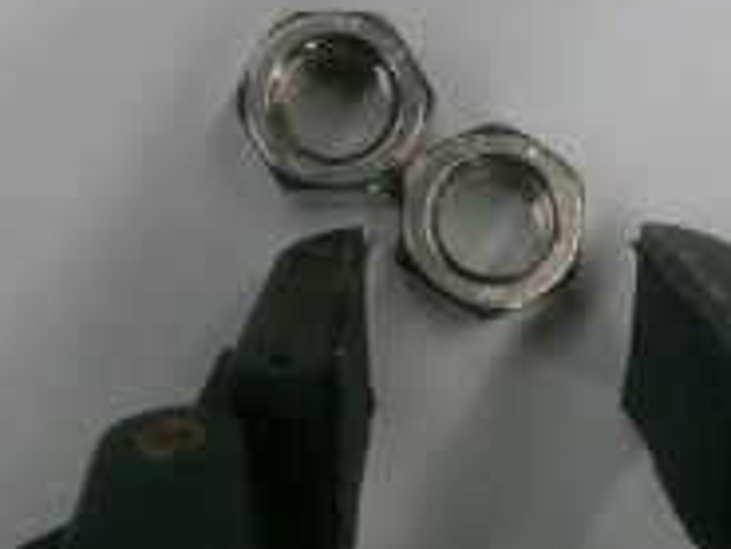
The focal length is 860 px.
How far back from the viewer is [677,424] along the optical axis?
82mm

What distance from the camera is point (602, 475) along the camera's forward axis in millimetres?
106

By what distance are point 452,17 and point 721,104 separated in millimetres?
36

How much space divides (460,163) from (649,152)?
0.03m

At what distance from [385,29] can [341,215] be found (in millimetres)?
24

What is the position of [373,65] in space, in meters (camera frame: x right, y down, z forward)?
(0.001, -0.024, 0.101)

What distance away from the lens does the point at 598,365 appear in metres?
0.11

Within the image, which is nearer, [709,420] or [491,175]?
[709,420]

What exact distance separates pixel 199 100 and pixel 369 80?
2.2 centimetres

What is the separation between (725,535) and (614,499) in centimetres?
3.4

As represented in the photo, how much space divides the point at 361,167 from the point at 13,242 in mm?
46

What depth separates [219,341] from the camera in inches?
4.28

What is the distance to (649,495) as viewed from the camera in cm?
10.5

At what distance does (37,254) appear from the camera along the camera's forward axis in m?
0.11

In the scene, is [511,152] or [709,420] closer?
[709,420]

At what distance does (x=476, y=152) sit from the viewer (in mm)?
97

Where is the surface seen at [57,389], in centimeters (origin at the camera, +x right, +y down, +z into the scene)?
(-3.8, 1.4, 10.9)

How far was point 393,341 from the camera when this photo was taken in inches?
4.25

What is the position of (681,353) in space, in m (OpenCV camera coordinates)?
(0.031, 0.008, 0.081)

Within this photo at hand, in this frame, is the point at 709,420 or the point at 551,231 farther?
the point at 551,231

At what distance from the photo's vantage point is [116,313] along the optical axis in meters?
0.11
